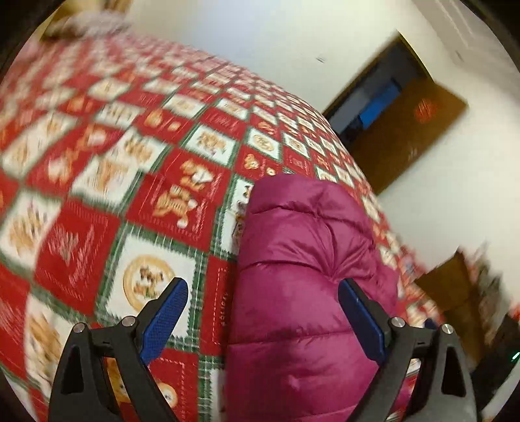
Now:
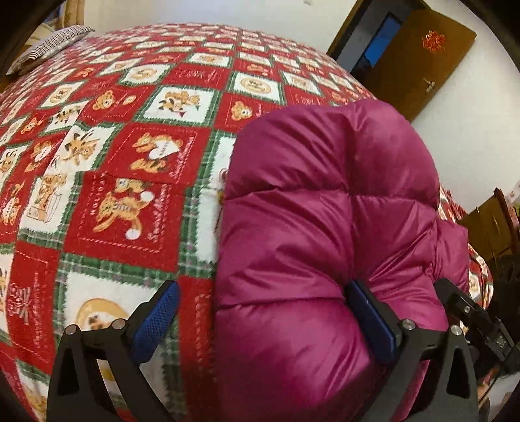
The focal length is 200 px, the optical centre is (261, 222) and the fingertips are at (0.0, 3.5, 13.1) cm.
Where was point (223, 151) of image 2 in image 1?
[239, 189]
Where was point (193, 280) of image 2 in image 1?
[217, 260]
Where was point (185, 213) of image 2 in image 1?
[215, 220]
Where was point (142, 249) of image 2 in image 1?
[188, 234]
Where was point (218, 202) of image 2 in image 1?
[235, 219]
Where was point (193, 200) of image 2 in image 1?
[220, 214]
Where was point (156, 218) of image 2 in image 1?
[198, 218]
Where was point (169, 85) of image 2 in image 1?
[203, 126]
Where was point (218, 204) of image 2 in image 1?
[235, 221]
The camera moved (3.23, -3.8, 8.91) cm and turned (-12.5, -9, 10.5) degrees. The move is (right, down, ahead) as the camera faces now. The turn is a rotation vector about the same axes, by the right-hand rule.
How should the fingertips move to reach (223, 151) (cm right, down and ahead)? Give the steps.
Same point in image 1: (239, 189)
Lens distortion: small
With the camera's turn undone = (239, 189) rotated by (12.5, 9, -10.5) degrees = (260, 144)
Disparity in x = 260 - 223 = 37 px
Pixels from centre = 260 - 261 = -1 px
Depth = (focal length * move right - pixels from centre * move ahead) / disparity = (200 * 3.23 - (-1) * 8.91) / 37 = (646 - (-8.91)) / 37 = 654.91 / 37 = 17.7 cm
Right of the camera ~ -3.6 cm
Down from the camera ~ -6.8 cm
From the fingertips = (right, down, depth) - fingertips = (-3.6, -6.8, 17.7) - (0.0, 3.5, 13.1) = (-3.6, -10.3, 4.6) cm
Between the fingers? no
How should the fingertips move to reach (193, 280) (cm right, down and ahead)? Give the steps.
Same point in image 1: (217, 260)
Lens distortion: small
With the camera's turn undone = (217, 260) rotated by (12.5, 9, -10.5) degrees = (253, 220)
Disparity in x = 253 - 193 = 60 px
Pixels from centre = 253 - 261 = -8 px
Depth = (focal length * move right - pixels from centre * move ahead) / disparity = (200 * 3.23 - (-8) * 8.91) / 60 = (646 - (-71.28)) / 60 = 717.28 / 60 = 12.0 cm
Right of the camera ~ -4.4 cm
Down from the camera ~ 3.7 cm
From the fingertips = (right, down, depth) - fingertips = (-4.4, 3.7, 12.0) - (0.0, 3.5, 13.1) = (-4.4, 0.2, -1.1) cm
Between the fingers? maybe
